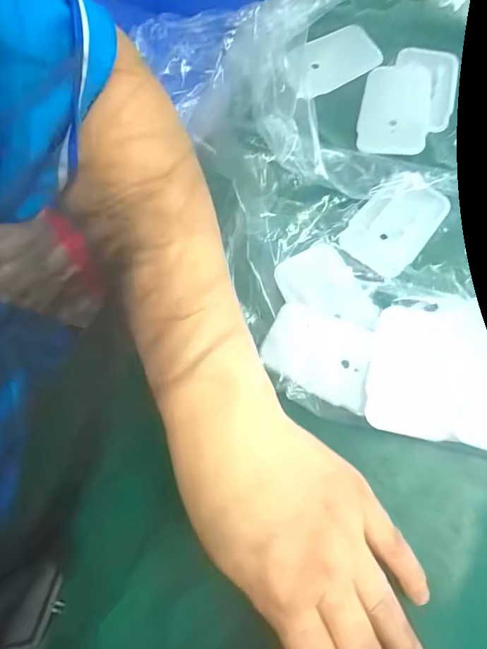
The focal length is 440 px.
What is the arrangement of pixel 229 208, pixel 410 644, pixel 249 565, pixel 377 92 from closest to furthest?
pixel 249 565
pixel 410 644
pixel 229 208
pixel 377 92

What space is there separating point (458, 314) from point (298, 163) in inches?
5.26

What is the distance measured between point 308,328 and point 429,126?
0.166 metres

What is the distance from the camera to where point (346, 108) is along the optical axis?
307mm

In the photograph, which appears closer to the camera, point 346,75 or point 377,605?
point 377,605

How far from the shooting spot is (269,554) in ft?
0.555

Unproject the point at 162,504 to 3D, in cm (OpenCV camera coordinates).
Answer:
(-4.5, 10.1, 24.5)

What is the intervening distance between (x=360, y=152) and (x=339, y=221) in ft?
0.185

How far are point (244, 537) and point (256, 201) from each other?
0.183 meters

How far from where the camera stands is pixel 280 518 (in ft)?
0.571

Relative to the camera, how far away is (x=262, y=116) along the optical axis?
0.260m

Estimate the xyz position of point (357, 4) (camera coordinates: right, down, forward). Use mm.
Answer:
(80, -225, 308)

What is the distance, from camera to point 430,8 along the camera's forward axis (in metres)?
0.300

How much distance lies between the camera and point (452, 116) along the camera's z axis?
0.299 meters

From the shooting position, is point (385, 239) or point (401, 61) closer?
point (385, 239)

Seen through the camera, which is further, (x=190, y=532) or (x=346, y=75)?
(x=346, y=75)

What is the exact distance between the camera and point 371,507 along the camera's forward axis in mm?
194

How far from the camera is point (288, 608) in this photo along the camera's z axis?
169 millimetres

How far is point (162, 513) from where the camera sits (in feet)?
0.803

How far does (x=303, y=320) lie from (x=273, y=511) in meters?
0.114

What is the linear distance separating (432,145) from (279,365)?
0.178m

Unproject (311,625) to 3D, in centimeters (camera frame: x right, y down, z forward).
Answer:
(2.7, 11.8, 17.2)

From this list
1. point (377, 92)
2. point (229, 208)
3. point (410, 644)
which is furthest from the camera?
point (377, 92)
